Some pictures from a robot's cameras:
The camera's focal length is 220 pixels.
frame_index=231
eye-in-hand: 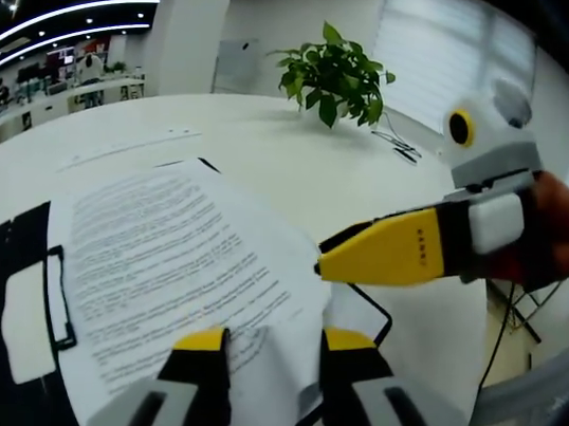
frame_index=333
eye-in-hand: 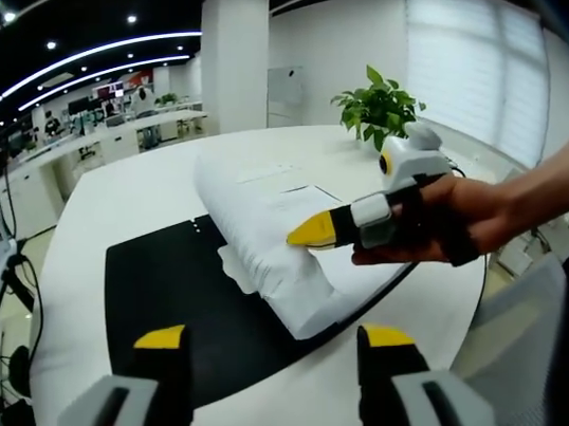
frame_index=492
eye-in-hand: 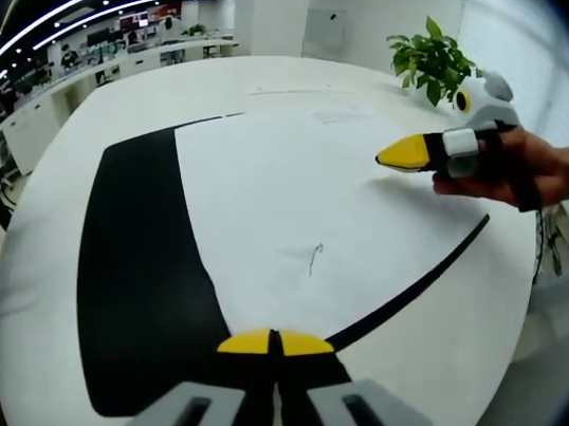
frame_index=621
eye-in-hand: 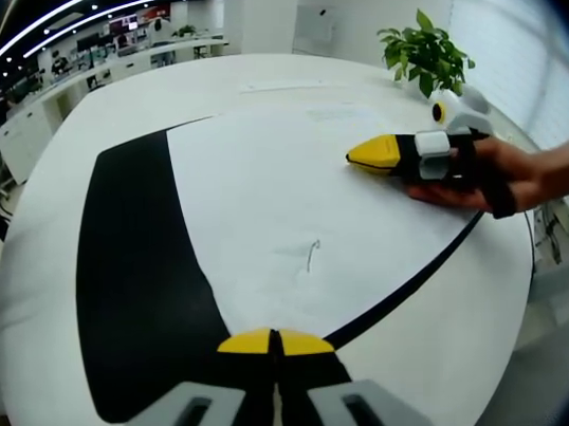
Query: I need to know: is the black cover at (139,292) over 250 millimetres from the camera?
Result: nope
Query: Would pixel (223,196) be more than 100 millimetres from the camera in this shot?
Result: yep
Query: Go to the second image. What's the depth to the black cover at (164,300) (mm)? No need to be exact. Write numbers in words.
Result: two hundred forty-seven millimetres
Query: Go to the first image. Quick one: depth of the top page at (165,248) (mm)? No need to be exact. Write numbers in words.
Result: one hundred fifty-three millimetres
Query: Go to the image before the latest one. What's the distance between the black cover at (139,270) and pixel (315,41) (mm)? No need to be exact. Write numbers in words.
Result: three thousand eight hundred twenty-two millimetres
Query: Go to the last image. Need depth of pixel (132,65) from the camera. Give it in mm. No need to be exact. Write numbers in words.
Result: one thousand three hundred thirty-three millimetres
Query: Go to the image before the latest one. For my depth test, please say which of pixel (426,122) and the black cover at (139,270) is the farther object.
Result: pixel (426,122)
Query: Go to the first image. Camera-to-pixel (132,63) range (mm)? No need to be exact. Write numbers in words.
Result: three thousand nine hundred eighty-six millimetres
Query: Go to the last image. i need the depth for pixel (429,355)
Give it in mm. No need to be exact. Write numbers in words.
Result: one hundred ten millimetres
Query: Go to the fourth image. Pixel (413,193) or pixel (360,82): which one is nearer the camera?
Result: pixel (413,193)
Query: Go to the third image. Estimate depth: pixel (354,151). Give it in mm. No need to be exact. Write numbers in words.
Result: two hundred fifty-seven millimetres
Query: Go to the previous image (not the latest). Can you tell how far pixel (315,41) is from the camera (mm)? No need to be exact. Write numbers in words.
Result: two thousand seven hundred twenty-one millimetres
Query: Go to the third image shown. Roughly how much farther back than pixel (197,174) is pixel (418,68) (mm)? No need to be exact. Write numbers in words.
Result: three hundred eighty millimetres
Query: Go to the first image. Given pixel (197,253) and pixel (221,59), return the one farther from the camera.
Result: pixel (221,59)
